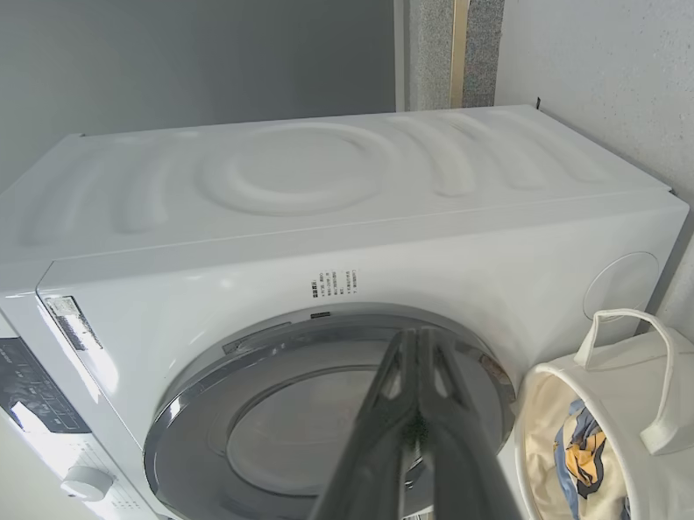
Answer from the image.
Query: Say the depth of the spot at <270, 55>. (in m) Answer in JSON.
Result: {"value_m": 1.196}
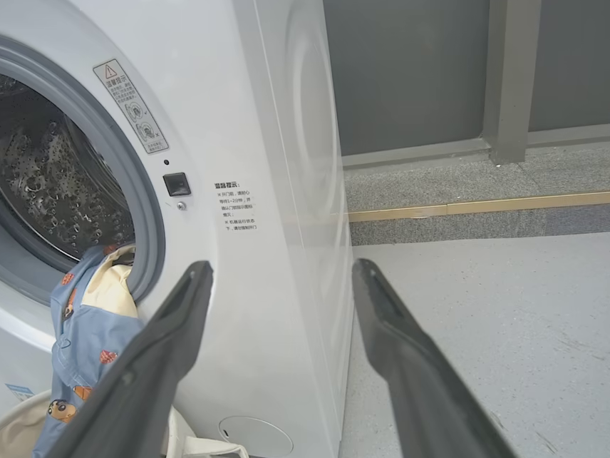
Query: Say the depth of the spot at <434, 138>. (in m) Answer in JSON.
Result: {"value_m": 1.183}
